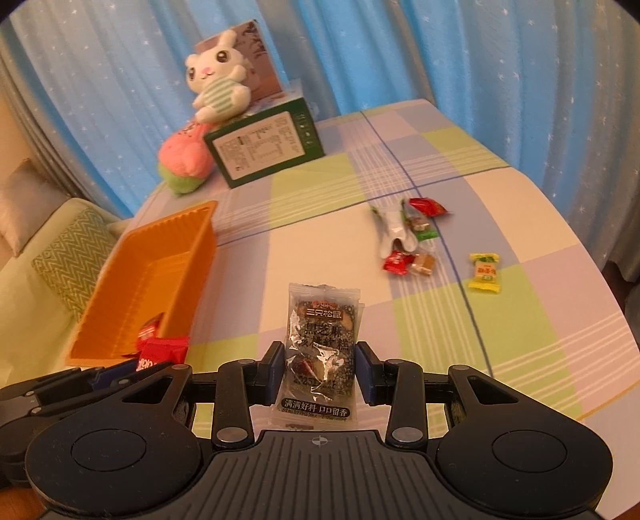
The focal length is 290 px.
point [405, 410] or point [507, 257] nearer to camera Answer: point [405, 410]
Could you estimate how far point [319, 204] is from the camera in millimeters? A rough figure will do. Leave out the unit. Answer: 443
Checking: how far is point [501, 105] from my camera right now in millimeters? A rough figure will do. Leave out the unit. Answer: 608
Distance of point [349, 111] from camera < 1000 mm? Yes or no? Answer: Yes.
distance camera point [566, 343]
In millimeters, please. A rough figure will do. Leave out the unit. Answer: 201
